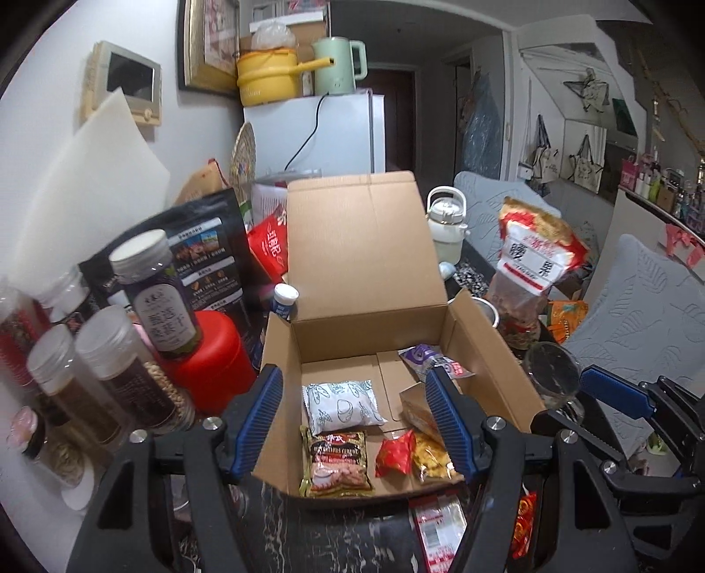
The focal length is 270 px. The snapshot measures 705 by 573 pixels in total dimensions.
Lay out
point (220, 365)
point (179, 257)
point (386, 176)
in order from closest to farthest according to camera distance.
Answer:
1. point (220, 365)
2. point (179, 257)
3. point (386, 176)

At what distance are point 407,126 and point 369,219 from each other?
359.1 centimetres

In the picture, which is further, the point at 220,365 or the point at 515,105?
the point at 515,105

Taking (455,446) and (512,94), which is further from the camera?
(512,94)

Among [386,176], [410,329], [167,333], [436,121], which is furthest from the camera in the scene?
[436,121]

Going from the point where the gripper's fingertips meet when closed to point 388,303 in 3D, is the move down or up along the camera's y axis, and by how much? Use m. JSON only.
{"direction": "up", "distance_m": 0.028}

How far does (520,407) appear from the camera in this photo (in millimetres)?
226

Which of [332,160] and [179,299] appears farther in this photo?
[332,160]

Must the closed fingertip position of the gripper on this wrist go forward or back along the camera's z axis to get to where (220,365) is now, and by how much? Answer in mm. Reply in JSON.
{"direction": "forward", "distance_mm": 118}

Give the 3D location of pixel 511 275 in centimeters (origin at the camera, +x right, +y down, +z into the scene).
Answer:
(25.6, -3.6, 37.8)

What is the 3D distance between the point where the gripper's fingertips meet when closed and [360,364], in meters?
0.289

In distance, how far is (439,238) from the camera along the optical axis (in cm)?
59.2

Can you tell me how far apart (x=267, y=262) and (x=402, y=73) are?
382.0 centimetres

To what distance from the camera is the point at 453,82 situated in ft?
7.089

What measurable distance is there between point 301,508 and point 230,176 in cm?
58.7

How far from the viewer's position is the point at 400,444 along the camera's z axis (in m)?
0.257

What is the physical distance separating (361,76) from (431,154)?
2.672 metres

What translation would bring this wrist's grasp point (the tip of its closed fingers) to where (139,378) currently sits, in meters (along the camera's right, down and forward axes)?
(-0.170, 0.030, 0.032)

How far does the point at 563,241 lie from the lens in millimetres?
313

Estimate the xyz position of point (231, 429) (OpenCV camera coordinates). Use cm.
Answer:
(-3.9, 4.2, 7.3)

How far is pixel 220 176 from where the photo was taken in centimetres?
29.8

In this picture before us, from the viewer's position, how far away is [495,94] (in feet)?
4.537

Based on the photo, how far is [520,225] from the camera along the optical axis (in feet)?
1.197

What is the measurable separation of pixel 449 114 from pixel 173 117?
3.039 metres

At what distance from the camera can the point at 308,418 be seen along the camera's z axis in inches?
13.07

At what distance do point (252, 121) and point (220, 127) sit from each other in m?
0.116

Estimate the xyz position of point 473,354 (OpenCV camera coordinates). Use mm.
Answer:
(159, 73, 321)
